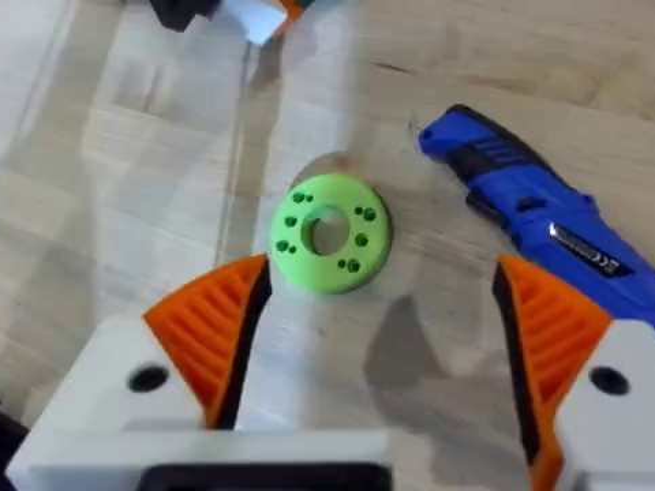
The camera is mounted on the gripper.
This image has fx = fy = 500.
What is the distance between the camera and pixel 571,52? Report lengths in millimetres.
Around 342 millimetres.
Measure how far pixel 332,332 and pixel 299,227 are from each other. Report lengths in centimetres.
The distance is about 8.0 centimetres.
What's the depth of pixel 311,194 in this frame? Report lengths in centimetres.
Around 36.7 centimetres.
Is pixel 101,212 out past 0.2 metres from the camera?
Yep
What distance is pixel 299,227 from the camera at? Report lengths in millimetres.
The depth is 360 millimetres.
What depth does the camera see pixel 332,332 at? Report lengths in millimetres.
I'd say 367 millimetres.
